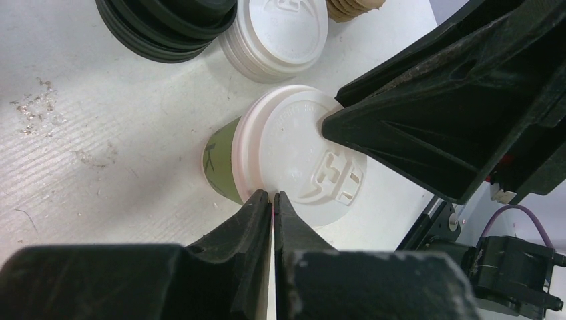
Turn the picture a full 360 degrees. Is the lidless green cup at (217, 155) now to the right or left of the white lid at (311, 168)? -> Left.
On the horizontal interval spanning the centers of the lidless green cup at (217, 155) and the white lid at (311, 168), which end, right or left, is the white lid at (311, 168) at? -> Right.
